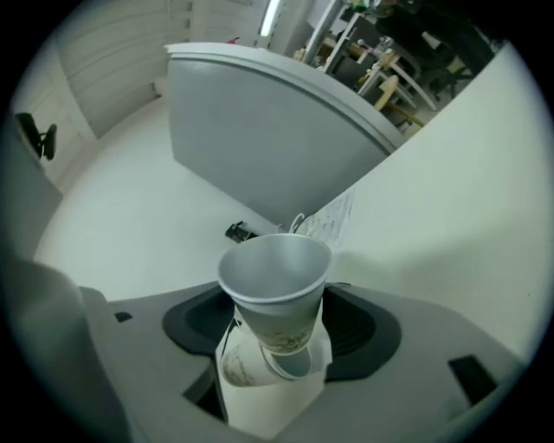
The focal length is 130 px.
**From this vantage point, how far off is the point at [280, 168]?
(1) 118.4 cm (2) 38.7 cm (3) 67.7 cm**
(2)

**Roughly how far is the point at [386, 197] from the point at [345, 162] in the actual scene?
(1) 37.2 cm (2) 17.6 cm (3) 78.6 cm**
(2)

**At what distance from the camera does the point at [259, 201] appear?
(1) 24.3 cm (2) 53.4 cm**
(2)

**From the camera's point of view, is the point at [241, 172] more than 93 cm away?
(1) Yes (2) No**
(2)

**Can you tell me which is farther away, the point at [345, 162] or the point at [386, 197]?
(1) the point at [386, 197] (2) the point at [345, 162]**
(2)

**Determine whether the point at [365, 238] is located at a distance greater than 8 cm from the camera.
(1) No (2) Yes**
(2)

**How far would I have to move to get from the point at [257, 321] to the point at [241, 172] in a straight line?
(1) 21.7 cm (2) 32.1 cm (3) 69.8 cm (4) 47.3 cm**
(4)

